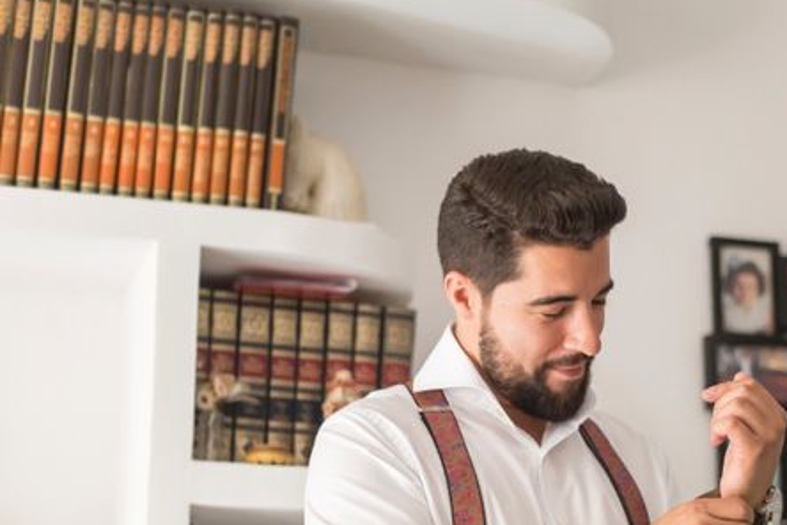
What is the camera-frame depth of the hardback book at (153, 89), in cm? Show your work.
Opposite edges: (158, 5), (143, 196)
True span across the line of sight ≈ 28.4 cm
Apparent span = √((158 − 143)² + (196 − 5)²) = 192 px
Focal length ≈ 1820 px
Distance = focal length × true span / apparent span = 1820 × 28.4 / 192 = 269.2 cm
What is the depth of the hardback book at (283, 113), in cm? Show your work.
Opposite edges: (289, 18), (271, 209)
True span across the line of sight ≈ 29.1 cm
Apparent span = √((289 − 271)² + (209 − 18)²) = 192 px
Distance = focal length × true span / apparent span = 1820 × 29.1 / 192 = 275.8 cm
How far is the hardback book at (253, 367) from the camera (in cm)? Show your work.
Opposite edges: (251, 296), (246, 459)
True span across the line of sight ≈ 24.6 cm
Apparent span = √((251 − 246)² + (459 − 296)²) = 163 px
Distance = focal length × true span / apparent span = 1820 × 24.6 / 163 = 274.7 cm
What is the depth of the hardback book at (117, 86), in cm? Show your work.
Opposite edges: (124, 0), (106, 194)
True span across the line of sight ≈ 28.6 cm
Apparent span = √((124 − 106)² + (194 − 0)²) = 195 px
Distance = focal length × true span / apparent span = 1820 × 28.6 / 195 = 266.9 cm
